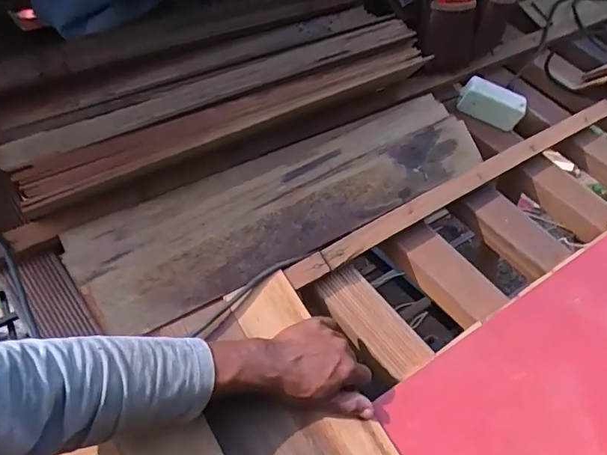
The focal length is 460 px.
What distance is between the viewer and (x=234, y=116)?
0.609 meters

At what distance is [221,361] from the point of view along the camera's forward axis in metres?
0.455

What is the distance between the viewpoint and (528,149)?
75.9cm

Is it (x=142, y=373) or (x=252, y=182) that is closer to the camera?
(x=142, y=373)

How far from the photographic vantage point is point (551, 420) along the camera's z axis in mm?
563

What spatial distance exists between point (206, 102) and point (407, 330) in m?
0.402

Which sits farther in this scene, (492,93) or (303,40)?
(492,93)

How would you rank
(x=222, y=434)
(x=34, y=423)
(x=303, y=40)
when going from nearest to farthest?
(x=34, y=423) < (x=222, y=434) < (x=303, y=40)

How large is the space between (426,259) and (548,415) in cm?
24.6

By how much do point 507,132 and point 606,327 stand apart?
0.348m

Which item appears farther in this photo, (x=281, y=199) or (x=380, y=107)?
(x=380, y=107)

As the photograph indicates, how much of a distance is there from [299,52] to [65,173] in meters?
0.351

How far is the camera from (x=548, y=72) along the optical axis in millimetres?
875

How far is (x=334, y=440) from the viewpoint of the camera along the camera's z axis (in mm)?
502

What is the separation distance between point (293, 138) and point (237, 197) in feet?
0.417

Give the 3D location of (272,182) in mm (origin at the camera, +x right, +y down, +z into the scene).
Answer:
(-41, -60, 631)

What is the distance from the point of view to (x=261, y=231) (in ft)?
1.915

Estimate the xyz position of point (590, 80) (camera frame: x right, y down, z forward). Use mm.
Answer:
(548, -281, 878)

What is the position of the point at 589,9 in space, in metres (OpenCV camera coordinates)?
(0.610, -0.466, 0.979)

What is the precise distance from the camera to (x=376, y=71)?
0.700m

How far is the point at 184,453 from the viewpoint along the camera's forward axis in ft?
1.497

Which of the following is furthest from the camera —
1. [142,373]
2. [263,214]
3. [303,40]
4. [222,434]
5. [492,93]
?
[492,93]

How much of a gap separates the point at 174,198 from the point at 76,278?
0.146 meters
